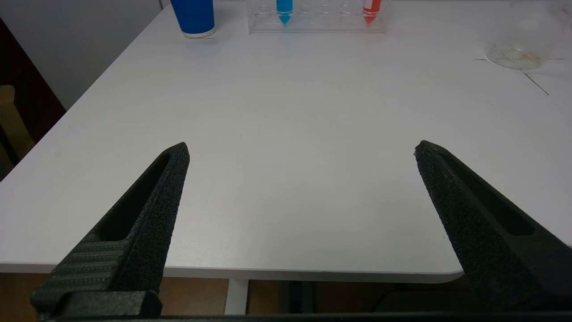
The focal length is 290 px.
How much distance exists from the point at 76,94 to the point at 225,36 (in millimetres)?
715

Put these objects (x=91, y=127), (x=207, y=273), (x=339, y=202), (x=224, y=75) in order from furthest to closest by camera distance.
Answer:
(x=224, y=75) → (x=91, y=127) → (x=339, y=202) → (x=207, y=273)

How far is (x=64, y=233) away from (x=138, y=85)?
0.244 metres

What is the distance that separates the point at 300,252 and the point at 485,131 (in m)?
0.279

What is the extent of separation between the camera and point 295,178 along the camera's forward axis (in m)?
0.307

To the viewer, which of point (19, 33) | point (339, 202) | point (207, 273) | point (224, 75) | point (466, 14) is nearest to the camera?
point (207, 273)

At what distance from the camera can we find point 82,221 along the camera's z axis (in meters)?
0.277

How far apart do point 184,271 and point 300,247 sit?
0.329 feet

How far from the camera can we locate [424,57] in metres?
0.458

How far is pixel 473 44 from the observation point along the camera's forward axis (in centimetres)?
48.0

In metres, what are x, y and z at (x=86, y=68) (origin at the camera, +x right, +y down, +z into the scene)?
(-0.588, -0.269, 0.852)

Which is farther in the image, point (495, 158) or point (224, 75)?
point (224, 75)

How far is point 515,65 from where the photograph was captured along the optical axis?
1.454 feet

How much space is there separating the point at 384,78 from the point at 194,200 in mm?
317

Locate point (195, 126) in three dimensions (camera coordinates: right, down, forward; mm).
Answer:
(-111, -41, 366)

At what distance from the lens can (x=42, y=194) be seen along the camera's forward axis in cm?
30.0

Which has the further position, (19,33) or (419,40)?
(19,33)

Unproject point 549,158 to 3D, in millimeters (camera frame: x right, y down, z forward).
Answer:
(301, -1, 322)

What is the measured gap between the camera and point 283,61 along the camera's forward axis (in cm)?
46.0

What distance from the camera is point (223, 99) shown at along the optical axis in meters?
0.402

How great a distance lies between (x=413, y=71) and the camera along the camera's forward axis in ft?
1.424

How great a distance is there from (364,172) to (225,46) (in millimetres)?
333

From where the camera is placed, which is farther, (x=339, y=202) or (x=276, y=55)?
(x=276, y=55)
